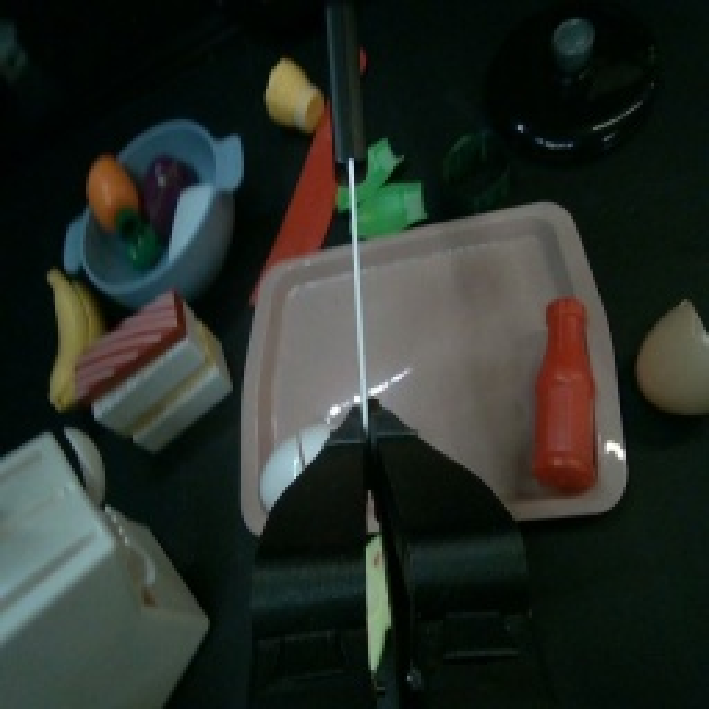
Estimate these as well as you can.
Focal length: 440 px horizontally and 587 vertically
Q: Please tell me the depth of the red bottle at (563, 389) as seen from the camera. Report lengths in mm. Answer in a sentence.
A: Measured from the camera, the red bottle at (563, 389) is 234 mm away.
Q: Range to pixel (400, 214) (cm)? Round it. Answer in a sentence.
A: From where the picture was taken, pixel (400, 214) is about 34 cm away.
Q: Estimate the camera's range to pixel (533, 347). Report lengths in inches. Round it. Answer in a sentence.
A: The camera is separated from pixel (533, 347) by 11 in.
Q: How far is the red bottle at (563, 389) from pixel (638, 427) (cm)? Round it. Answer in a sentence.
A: The distance separating the red bottle at (563, 389) and pixel (638, 427) is roughly 5 cm.
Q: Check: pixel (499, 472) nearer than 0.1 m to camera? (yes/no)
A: No
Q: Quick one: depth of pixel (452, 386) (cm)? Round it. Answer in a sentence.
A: Pixel (452, 386) has a depth from the camera of 28 cm.
